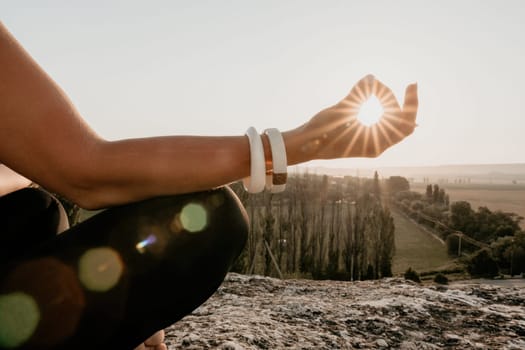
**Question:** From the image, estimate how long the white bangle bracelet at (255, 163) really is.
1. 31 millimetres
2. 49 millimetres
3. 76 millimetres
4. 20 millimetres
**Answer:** 3. 76 millimetres

